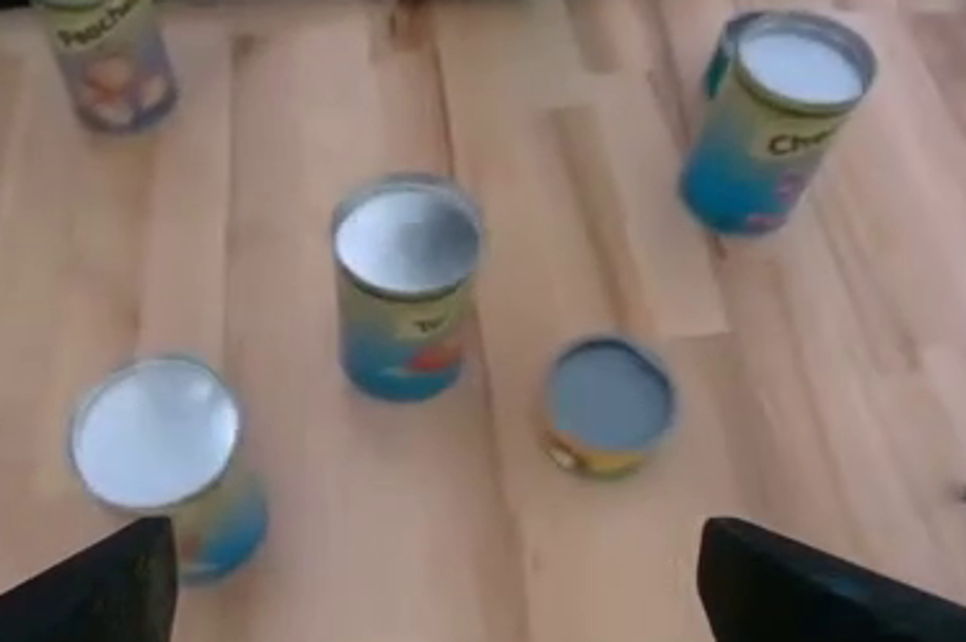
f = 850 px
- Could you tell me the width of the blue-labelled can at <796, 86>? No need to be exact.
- 61 mm
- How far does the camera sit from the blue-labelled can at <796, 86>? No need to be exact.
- 408 mm
